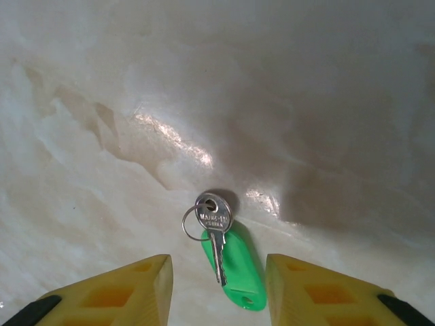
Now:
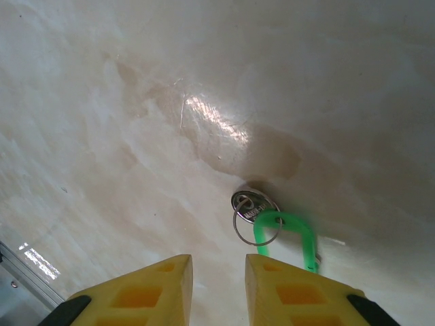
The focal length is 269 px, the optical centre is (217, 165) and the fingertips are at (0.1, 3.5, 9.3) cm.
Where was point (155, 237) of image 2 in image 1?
[79, 232]
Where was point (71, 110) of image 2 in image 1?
out of view
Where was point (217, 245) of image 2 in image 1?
[131, 230]
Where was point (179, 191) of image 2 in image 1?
[92, 182]
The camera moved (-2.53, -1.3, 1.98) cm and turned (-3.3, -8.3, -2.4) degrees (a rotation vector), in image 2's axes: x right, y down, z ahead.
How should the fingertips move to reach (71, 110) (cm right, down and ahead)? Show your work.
In image 1: out of view, so can't triangulate
Depth ≈ 12.6 cm
Right of the camera = (x − centre x) × depth ÷ focal length = (71 − 217) × 12.6 ÷ 269 = -6.8 cm
Down from the camera = (y − centre y) × depth ÷ focal length = (110 − 165) × 12.6 ÷ 269 = -2.6 cm
Offset = (right, down, depth) − fingertips = (-6.8, -2.6, 12.6) − (0.1, 3.5, 9.3) = (-6.9, -6.1, 3.3) cm
Between the fingers? no
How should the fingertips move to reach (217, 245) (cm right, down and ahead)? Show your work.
In image 1: (131, 230)
Lens distortion: small
With the camera's turn undone = (131, 230) rotated by (3.3, 8.3, 2.4) degrees = (171, 209)
Parallax in x = 171 − 217 = -46 px
Pixels from centre = 171 − 217 = -46 px
Depth = (focal length × move right − pixels from centre × move ahead) ÷ parallax = (269 × (-2.53) − (-46) × 1.98) ÷ (-46) = (-680.57 − (-91.08)) ÷ (-46) = -589.49 ÷ (-46) = 12.8 cm
Right of the camera = (x − centre x) × depth ÷ focal length = (217 − 217) × 12.8 ÷ 269 = 0.0 cm
Down from the camera = (y − centre y) × depth ÷ focal length = (245 − 165) × 12.8 ÷ 269 = 3.8 cm
Offset = (right, down, depth) − fingertips = (0.0, 3.8, 12.8) − (0.1, 3.5, 9.3) = (-0.1, 0.3, 3.5) cm
Between the fingers? no
